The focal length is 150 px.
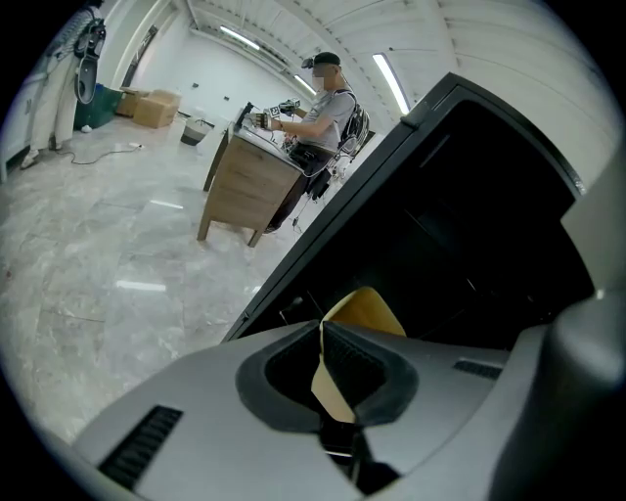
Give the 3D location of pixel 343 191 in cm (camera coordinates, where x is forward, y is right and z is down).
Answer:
(15.5, 3.2, -6.5)

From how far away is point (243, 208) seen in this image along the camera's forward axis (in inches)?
34.87

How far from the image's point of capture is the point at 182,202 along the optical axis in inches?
38.68

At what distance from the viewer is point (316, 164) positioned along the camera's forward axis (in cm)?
117.3

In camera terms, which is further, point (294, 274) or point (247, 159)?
point (247, 159)

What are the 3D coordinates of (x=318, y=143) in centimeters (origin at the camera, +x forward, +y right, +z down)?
(103.8, 2.7, -85.8)

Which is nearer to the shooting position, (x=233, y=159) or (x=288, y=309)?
(x=288, y=309)

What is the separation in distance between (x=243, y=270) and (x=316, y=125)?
1.160 m

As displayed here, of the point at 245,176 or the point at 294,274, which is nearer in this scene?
the point at 294,274

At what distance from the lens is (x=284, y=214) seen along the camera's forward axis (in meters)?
1.372

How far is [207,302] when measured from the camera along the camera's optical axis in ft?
2.230

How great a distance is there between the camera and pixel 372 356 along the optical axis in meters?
0.062

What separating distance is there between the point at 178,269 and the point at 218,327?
0.410 meters

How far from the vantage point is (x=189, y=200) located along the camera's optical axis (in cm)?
104.7

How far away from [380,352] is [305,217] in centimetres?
246.9

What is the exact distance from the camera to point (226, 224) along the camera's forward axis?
1.168 metres

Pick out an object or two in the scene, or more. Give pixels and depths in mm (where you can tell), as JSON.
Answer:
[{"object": "person", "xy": [328, 103]}, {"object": "wooden table", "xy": [249, 186], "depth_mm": 795}, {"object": "yellow container", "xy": [367, 311], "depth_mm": 203}]

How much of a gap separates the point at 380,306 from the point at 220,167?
88.9 centimetres
